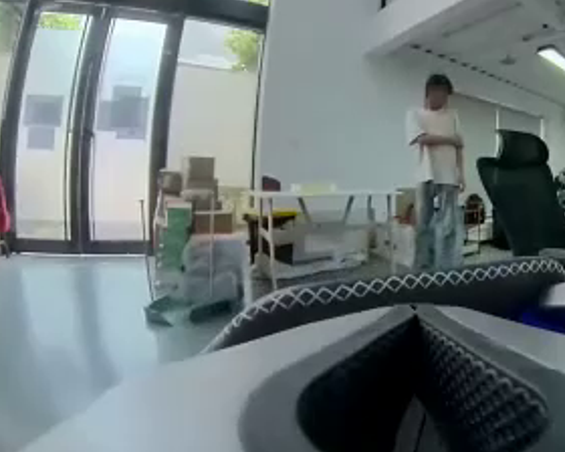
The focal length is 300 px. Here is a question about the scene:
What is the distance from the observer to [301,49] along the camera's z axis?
10.164ft

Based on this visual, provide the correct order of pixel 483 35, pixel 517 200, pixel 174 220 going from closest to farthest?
pixel 517 200, pixel 174 220, pixel 483 35

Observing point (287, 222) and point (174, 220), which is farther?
point (287, 222)

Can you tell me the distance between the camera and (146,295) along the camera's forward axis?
2.408 meters

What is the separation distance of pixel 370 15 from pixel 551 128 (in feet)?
15.016

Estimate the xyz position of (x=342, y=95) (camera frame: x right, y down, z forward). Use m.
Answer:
(0.620, -1.499, 3.318)

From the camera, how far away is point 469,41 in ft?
9.220

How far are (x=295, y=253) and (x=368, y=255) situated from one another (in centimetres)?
77.9

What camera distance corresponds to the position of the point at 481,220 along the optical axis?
402.8 cm

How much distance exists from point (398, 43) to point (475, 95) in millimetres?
2026

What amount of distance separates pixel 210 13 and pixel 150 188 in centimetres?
197.8

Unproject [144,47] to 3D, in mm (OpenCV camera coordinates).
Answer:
(-1601, -1758, 3048)

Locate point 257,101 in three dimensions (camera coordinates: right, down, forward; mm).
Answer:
(-333, -1327, 3303)

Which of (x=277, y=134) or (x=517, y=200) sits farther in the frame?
(x=277, y=134)

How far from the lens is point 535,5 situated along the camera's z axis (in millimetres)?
1535

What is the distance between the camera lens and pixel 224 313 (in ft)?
6.923

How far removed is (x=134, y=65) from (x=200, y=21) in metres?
0.857

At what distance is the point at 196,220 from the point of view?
237.9 cm

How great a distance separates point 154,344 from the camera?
173.9 centimetres

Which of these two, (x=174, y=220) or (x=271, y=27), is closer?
(x=174, y=220)

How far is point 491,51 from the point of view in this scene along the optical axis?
294.1 centimetres

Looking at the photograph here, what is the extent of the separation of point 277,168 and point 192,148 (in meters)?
0.925

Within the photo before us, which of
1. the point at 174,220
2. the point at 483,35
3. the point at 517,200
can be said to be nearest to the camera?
the point at 517,200
